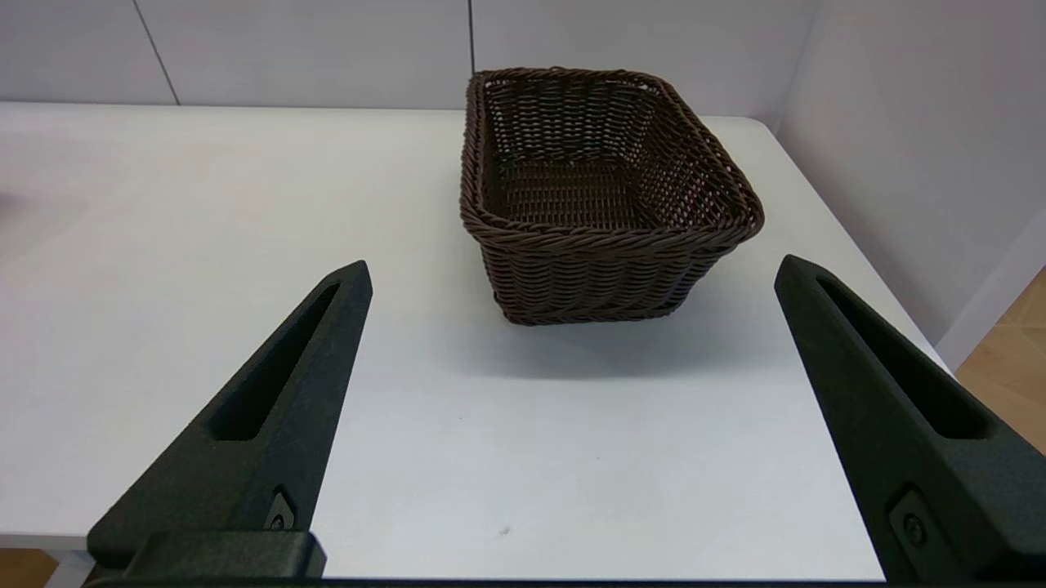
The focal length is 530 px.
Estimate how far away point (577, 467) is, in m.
0.299
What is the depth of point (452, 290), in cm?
42.1
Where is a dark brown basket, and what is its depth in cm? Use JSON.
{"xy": [601, 192], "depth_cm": 53.5}
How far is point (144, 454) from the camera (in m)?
0.305
